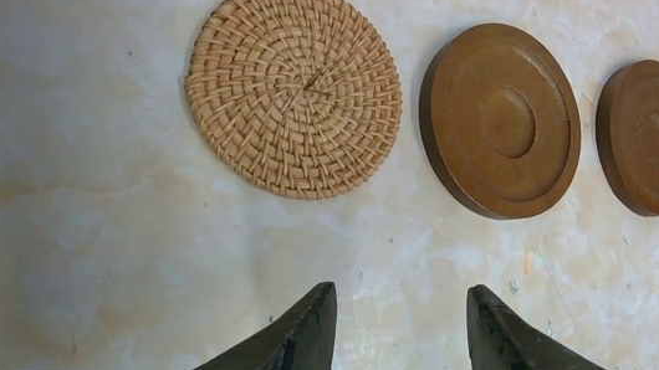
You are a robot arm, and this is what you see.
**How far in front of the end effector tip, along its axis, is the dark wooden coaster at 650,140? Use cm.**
18.6 cm

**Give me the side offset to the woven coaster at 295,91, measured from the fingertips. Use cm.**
4.8 cm left

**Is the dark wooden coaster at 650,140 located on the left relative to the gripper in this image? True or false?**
False

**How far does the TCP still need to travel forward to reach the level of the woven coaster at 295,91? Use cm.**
10.6 cm

